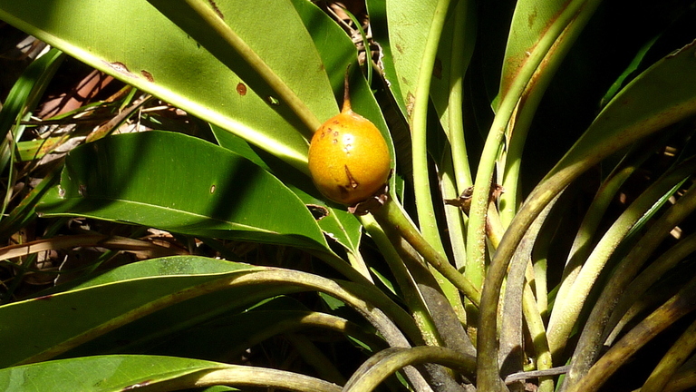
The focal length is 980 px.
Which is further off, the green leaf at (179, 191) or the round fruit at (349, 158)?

That would be the green leaf.

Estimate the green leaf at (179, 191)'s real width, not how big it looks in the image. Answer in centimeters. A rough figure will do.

About 4 centimeters.

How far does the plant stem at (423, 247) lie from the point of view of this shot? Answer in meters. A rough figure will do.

Approximately 0.41 meters.

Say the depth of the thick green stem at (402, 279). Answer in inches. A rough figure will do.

18 inches, roughly.

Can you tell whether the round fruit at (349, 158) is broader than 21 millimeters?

Yes

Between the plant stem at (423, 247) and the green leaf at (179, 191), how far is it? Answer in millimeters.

125 millimeters or so.

